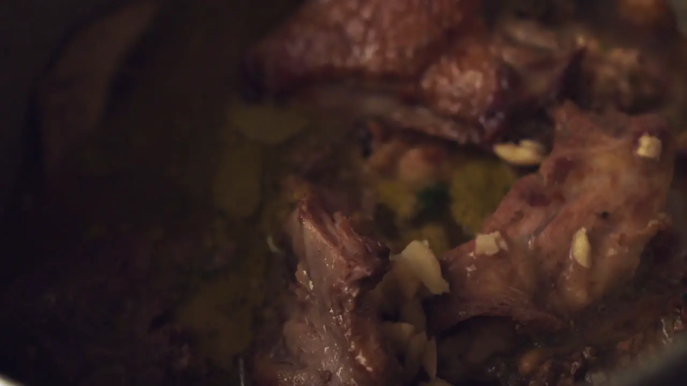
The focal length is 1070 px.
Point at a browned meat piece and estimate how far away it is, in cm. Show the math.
Location: (565, 224)
Opposite edges: (439, 329), (666, 125)
Size in pixels = sqrt((666 - 439)**2 + (329 - 125)**2) = 305 px
Physical size ~ 7.4 cm
Distance from the camera = focal length * physical size / size in pixels = 1070 * 7.4 / 305 = 26.0 cm
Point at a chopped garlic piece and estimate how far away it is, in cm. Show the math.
Location: (422, 267)
Opposite edges: (405, 247), (444, 292)
Size in pixels = sqrt((444 - 405)**2 + (292 - 247)**2) = 60 px
Physical size ~ 1.4 cm
Distance from the camera = focal length * physical size / size in pixels = 1070 * 1.4 / 60 = 25.0 cm
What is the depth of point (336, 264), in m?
0.24
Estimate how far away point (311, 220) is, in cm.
25.0
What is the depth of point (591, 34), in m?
0.32
